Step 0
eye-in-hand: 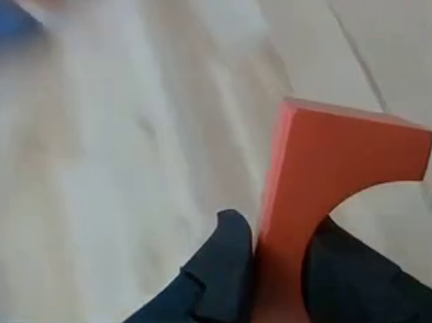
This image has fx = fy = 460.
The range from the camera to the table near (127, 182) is 309 mm.
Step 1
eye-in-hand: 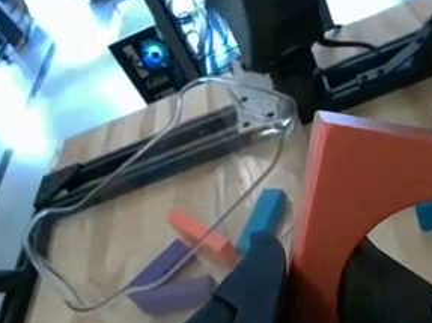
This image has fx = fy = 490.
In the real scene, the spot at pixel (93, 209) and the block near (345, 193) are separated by 587 mm, point to point.
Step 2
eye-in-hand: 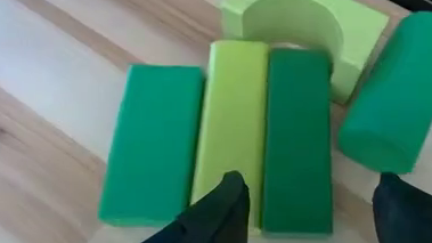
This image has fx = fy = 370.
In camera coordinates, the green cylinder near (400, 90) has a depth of 123 mm.
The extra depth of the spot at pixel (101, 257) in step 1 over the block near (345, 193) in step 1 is 480 mm.
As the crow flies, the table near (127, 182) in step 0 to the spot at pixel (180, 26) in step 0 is 121 mm.
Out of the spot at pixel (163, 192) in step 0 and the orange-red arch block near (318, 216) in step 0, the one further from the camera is the spot at pixel (163, 192) in step 0.
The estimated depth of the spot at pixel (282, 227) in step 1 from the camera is 472 mm.
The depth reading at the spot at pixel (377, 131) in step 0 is 87 mm.
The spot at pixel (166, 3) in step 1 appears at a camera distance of 1904 mm.
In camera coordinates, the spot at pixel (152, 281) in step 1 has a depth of 476 mm.
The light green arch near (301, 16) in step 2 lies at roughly 147 mm from the camera.
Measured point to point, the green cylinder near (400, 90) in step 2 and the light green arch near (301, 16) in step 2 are 50 mm apart.
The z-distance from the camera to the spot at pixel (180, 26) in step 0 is 338 mm.
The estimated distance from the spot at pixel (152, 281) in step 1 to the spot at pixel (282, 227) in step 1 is 136 mm.
